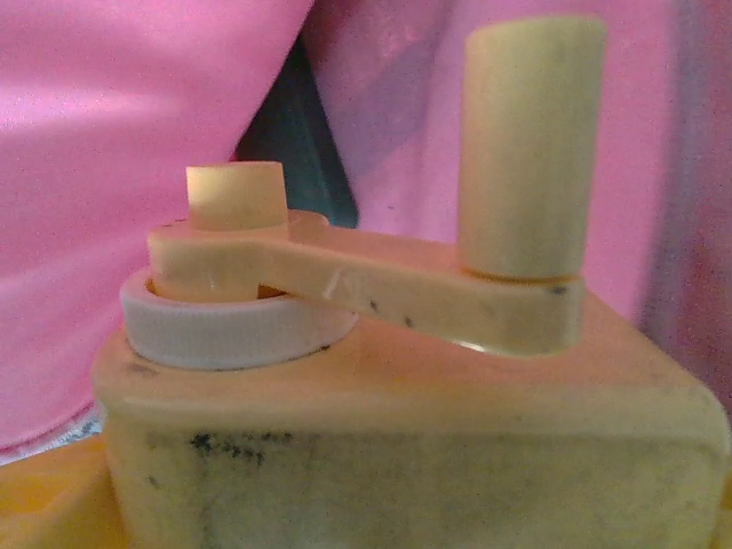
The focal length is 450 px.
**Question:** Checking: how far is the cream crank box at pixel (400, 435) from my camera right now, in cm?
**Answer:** 5.5 cm.

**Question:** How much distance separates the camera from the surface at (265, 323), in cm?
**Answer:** 6.2 cm.

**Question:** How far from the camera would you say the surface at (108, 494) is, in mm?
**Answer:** 66 mm.

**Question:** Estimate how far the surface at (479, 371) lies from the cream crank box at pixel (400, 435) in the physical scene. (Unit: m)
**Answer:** 0.014 m.

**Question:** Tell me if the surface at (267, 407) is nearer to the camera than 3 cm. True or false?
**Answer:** False.

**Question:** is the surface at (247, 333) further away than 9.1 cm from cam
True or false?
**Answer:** False.

